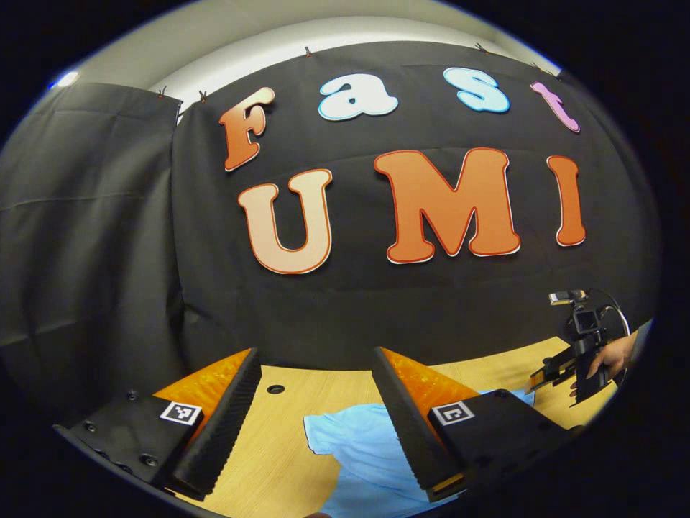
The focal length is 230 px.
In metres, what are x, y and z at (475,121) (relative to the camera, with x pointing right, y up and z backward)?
(0.428, 0.482, -0.507)

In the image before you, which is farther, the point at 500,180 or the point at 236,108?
the point at 236,108

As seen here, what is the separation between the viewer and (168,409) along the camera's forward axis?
54 millimetres

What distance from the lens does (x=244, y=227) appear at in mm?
740

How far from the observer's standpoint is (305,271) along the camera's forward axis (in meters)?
0.676

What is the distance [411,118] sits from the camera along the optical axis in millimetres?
564

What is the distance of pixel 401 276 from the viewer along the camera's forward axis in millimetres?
611

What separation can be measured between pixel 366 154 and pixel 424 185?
7.72 inches

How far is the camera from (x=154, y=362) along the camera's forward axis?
504 mm

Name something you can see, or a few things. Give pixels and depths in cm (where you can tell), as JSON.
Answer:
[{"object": "shirt", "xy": [360, 446]}, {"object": "tabletop", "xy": [275, 389], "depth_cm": 59.4}]

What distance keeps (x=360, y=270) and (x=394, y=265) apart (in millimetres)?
95

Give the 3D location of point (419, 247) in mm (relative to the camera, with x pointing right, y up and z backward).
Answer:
(196, 33, -583)

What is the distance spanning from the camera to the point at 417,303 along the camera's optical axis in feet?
2.011

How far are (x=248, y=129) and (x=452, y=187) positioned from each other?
795 mm

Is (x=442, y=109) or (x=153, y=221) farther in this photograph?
(x=153, y=221)

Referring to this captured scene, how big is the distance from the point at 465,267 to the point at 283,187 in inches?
23.84

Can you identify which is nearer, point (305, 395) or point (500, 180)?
point (500, 180)

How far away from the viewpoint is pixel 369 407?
47.7 cm
